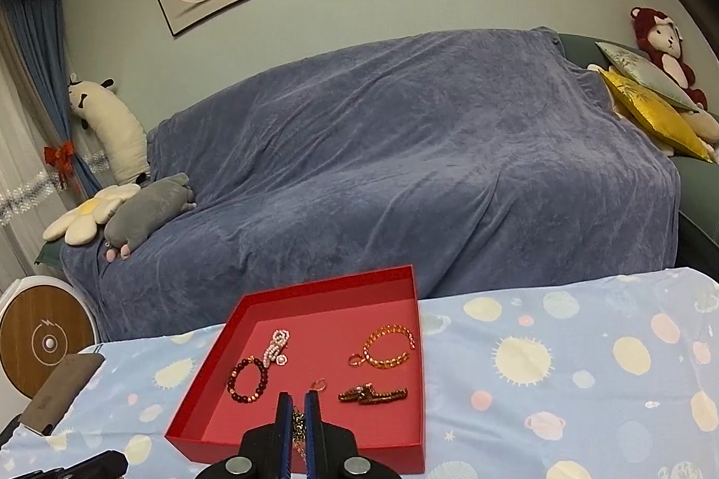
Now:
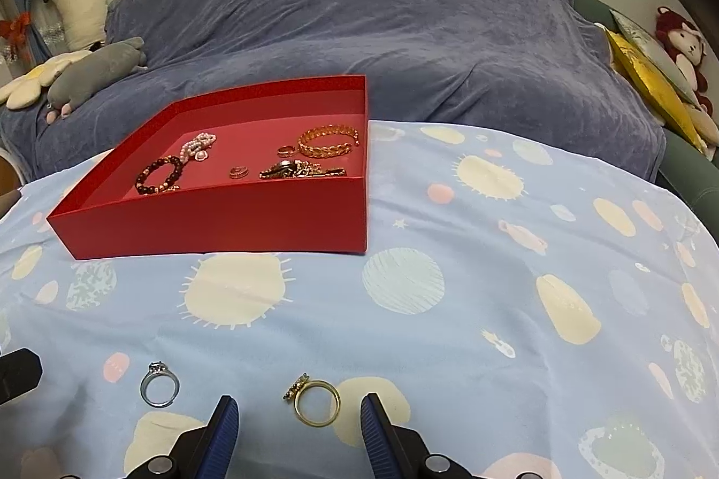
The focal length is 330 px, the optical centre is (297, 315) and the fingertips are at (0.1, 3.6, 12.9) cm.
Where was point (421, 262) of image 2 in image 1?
[465, 470]
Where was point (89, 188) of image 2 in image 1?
[192, 403]
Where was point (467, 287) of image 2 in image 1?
out of view
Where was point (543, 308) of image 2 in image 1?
out of view
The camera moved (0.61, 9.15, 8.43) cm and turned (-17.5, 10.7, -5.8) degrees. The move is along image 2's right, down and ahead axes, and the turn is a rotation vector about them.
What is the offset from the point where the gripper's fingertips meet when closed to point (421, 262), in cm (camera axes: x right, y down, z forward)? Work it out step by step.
Match in image 1: (465, 470)
Lens distortion: too large to triangulate
Estimated depth ~ 17.9 cm
Right of the camera ~ 7.1 cm
Down from the camera ~ -3.1 cm
From the fingertips = (right, down, depth) - fingertips = (7.1, -3.1, 17.9) - (0.1, 3.6, 12.9) = (7.0, -6.7, 5.0) cm
Would the fingertips close on that exact spot? no
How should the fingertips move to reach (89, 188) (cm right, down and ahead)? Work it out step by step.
Match in image 1: (192, 403)
Lens distortion: too large to triangulate
Estimated depth ~ 23.7 cm
Right of the camera ~ -18.7 cm
Down from the camera ~ -11.4 cm
From the fingertips = (right, down, depth) - fingertips = (-18.7, -11.4, 23.7) - (0.1, 3.6, 12.9) = (-18.8, -15.0, 10.8) cm
Would the fingertips close on that exact spot? no
